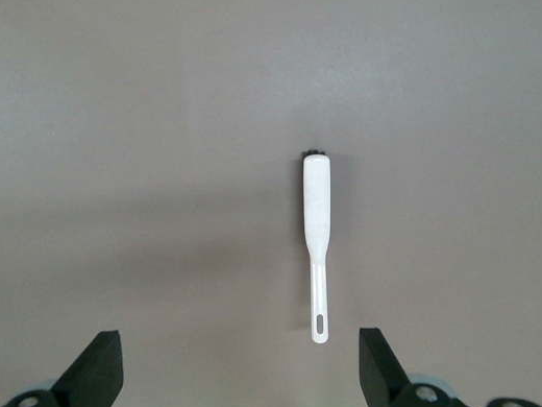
In this image, the depth of the spot at pixel (x=151, y=196) is roughly 64.1 cm.
The distance from the camera to the spot at pixel (x=207, y=184) comes out to 63.6 cm.
The direct distance between the spot at pixel (x=207, y=184) and the spot at pixel (x=528, y=31) works out to 53.3 cm.
The straight-line distance between the spot at pixel (x=151, y=196) and the spot at pixel (x=336, y=369) is 42.5 cm.
The distance between the lens and the spot at pixel (x=336, y=369) is 69.8 cm.
